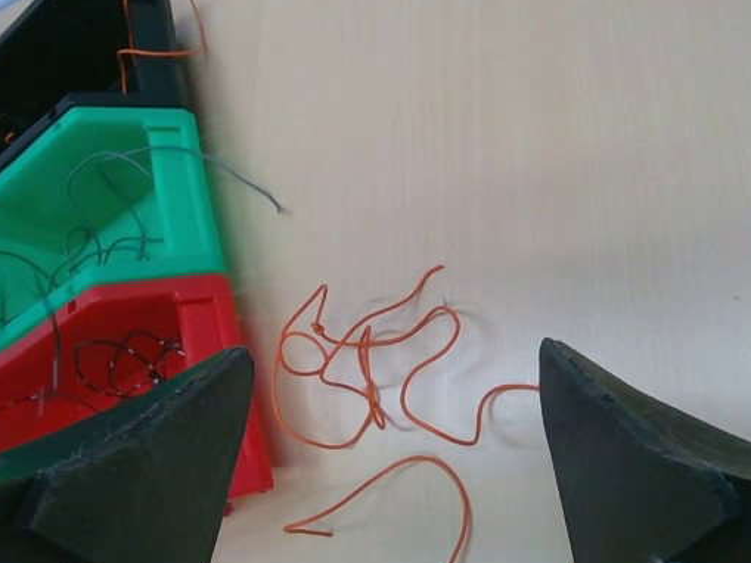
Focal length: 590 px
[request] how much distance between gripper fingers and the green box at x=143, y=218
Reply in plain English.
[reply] 32.1 centimeters.
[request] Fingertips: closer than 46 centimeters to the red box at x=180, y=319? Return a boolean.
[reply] True
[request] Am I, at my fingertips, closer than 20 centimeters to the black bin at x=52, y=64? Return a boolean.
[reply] False
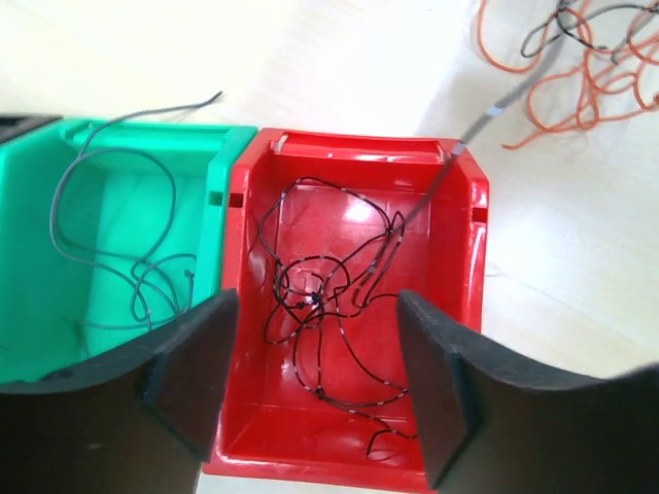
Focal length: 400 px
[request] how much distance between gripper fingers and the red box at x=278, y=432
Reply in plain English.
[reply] 9.4 centimeters.
